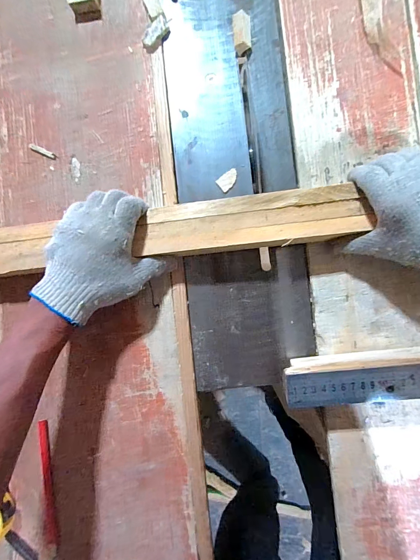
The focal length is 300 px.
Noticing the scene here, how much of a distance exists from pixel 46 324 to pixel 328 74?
17.33 inches

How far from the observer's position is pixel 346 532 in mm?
355

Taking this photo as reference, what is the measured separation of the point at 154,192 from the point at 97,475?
1.204 feet

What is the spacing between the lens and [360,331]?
363 millimetres

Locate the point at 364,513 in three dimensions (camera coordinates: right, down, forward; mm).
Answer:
(179, 272, 353)

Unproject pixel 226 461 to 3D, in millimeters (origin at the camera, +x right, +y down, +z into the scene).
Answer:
(63, 679, 1134)

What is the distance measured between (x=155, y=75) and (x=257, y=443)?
1.169 m

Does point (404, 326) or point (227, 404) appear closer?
point (404, 326)

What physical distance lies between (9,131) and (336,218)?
44.8 centimetres

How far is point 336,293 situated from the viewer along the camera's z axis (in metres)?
0.368

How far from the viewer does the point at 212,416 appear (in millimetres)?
1158

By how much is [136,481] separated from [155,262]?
271mm

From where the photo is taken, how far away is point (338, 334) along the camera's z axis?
0.366 metres

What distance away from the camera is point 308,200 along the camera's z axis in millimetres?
335

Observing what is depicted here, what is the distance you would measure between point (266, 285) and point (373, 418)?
19.9 cm

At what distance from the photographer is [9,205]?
41.6 cm

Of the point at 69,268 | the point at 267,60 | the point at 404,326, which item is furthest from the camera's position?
the point at 267,60

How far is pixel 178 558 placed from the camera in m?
0.365

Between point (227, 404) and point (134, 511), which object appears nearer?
point (134, 511)

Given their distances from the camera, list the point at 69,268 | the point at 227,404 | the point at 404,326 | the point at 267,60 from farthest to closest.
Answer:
the point at 227,404
the point at 267,60
the point at 404,326
the point at 69,268

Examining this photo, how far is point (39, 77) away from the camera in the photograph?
0.418 meters

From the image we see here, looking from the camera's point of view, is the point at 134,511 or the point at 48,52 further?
the point at 48,52

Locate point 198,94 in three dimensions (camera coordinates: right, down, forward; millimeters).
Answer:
(-15, -243, 397)
